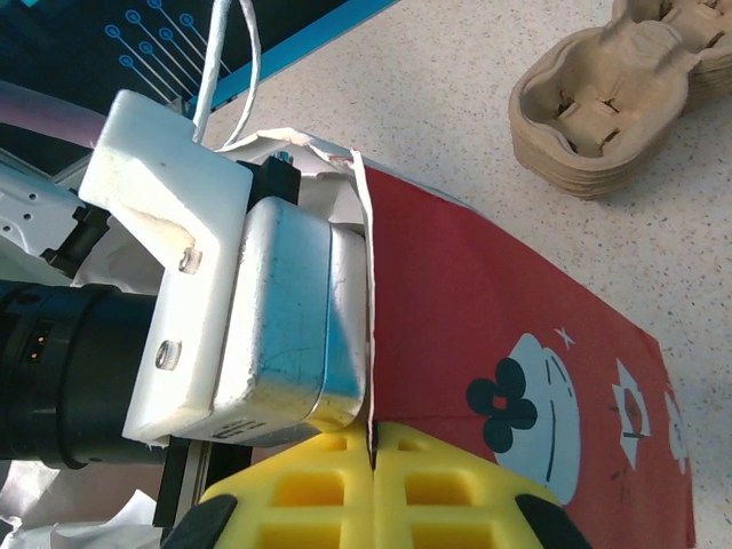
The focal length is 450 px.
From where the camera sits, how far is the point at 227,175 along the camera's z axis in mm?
88

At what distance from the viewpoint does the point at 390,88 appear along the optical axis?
536 millimetres

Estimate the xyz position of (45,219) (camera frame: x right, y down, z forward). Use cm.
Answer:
(-28.9, -5.4, 39.7)

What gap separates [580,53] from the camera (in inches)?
13.53

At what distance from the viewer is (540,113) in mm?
359

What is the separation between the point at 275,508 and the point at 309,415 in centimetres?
1.8

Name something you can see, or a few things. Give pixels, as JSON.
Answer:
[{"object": "bag", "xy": [515, 332]}, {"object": "white cord handle", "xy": [209, 78]}]

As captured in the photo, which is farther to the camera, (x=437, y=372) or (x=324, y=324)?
(x=437, y=372)

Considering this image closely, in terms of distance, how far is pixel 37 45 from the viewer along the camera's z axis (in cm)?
59.4

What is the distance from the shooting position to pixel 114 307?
0.142 metres

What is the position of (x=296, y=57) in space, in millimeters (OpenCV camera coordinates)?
(-102, -318, 639)

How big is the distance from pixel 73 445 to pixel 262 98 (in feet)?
1.911

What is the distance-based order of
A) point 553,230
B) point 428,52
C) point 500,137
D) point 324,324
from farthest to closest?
1. point 428,52
2. point 500,137
3. point 553,230
4. point 324,324

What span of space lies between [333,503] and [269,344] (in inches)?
1.08

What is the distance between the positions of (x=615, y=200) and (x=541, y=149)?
0.341 ft

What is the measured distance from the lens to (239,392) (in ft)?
0.229

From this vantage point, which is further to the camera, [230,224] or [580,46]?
[580,46]

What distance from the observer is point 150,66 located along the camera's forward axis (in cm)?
65.7
